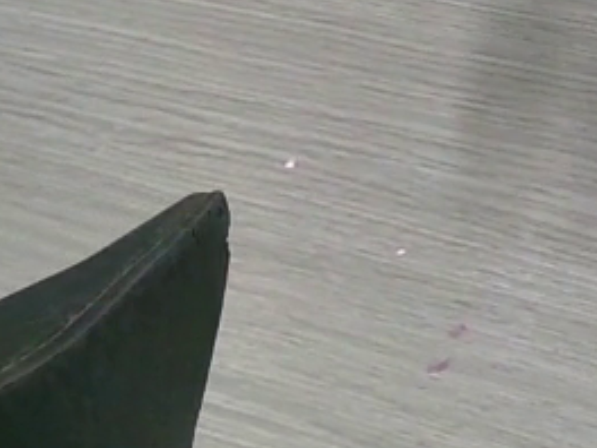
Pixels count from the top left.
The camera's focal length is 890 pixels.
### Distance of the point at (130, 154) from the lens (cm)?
Approx. 34.1 cm

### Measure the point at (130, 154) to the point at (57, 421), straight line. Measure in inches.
Approx. 10.1 in

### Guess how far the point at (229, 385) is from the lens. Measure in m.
Approx. 0.351 m

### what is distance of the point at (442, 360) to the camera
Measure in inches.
Approx. 12.3 in

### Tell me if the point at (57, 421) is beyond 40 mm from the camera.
Yes

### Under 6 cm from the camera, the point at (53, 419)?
No

